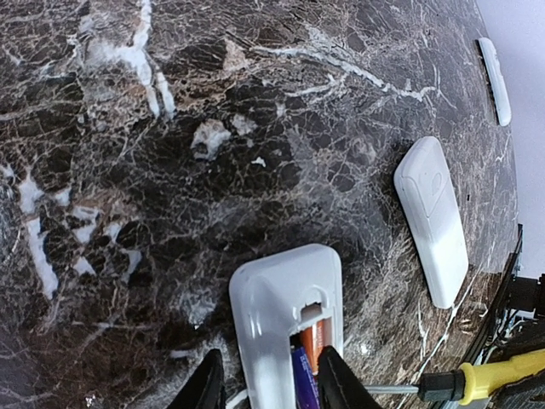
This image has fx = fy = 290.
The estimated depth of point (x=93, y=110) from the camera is 3.2in.
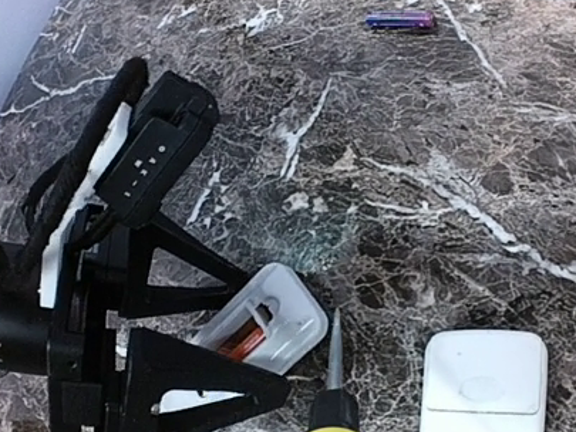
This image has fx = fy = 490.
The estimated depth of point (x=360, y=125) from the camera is 10.8in.
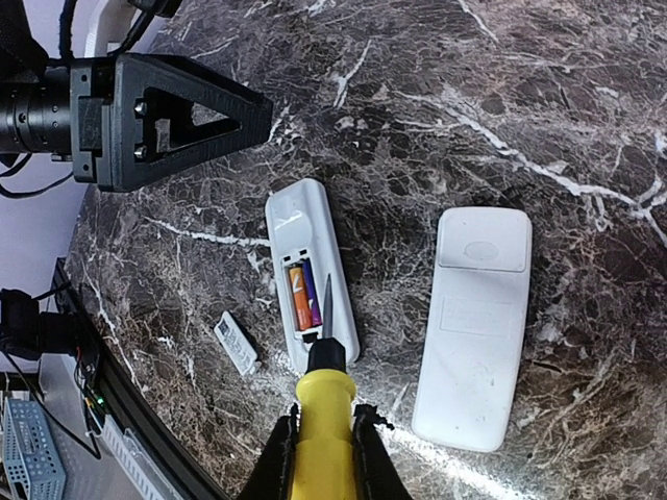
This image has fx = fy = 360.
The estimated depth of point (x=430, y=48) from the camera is 9.2in.
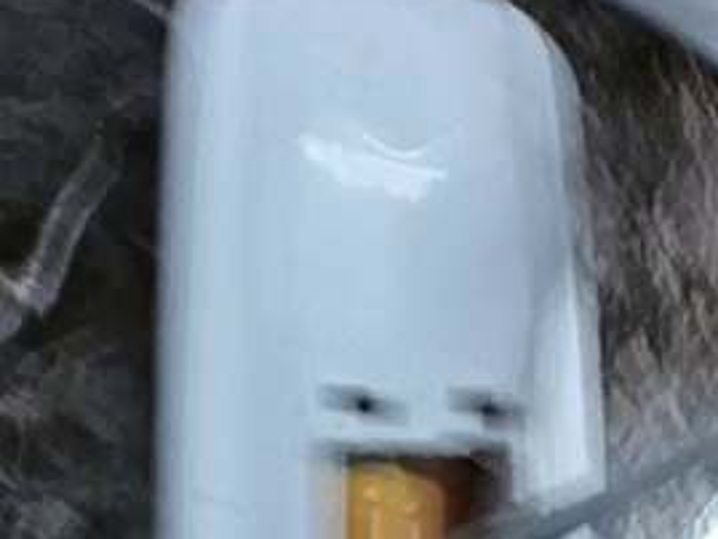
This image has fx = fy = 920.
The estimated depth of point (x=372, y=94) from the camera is 4.0in.
